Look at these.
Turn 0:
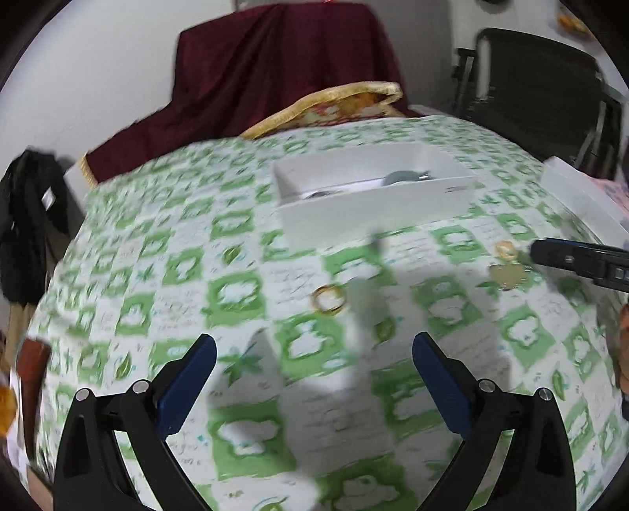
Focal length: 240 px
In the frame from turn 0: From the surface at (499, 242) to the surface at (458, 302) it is nine centimetres.
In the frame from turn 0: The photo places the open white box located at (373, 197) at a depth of seventeen centimetres.
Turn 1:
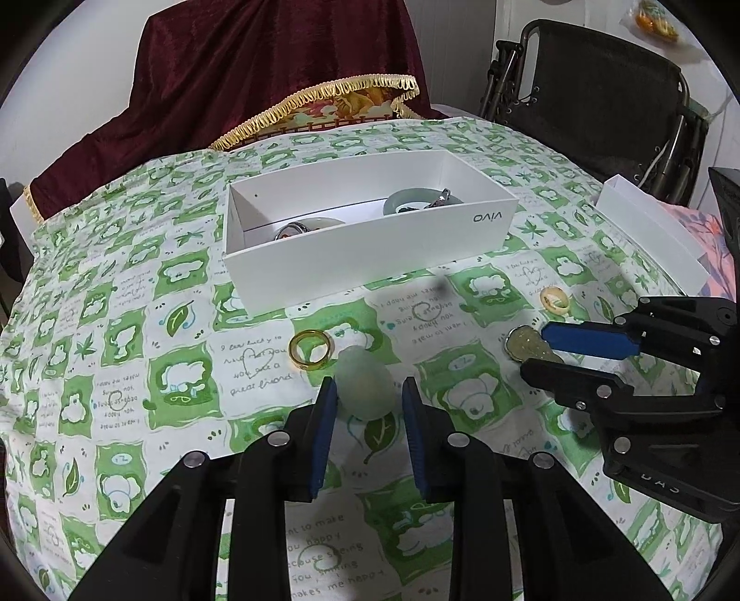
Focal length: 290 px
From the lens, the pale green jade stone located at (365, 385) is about thirteen centimetres away.
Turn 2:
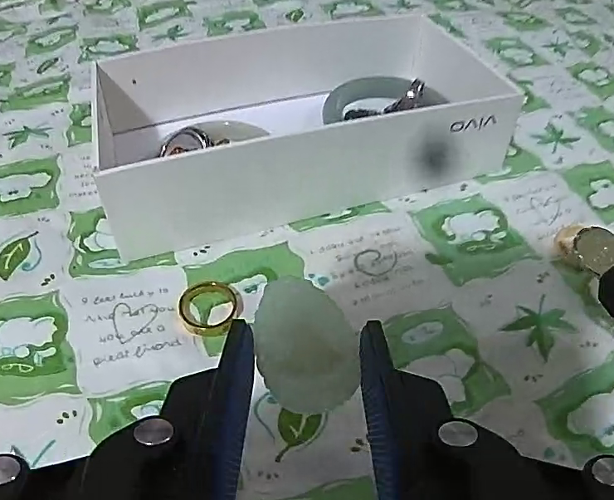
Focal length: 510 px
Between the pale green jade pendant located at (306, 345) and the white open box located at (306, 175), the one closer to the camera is the pale green jade pendant.
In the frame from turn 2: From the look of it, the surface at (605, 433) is fifteen centimetres from the camera.
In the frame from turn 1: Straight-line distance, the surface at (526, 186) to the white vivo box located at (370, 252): twenty-five centimetres.
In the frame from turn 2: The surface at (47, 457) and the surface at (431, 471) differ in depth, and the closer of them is the surface at (431, 471).
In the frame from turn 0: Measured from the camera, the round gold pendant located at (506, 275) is fifteen centimetres away.
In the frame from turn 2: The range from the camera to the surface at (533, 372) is seventeen centimetres.
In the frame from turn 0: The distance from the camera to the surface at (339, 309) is fifteen centimetres.
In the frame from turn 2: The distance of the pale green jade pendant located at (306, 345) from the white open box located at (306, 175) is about nine centimetres.
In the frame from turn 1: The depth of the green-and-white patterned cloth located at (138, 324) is fourteen centimetres.
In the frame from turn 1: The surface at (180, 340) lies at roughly fourteen centimetres from the camera.
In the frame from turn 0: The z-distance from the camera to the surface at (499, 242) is eighteen centimetres.
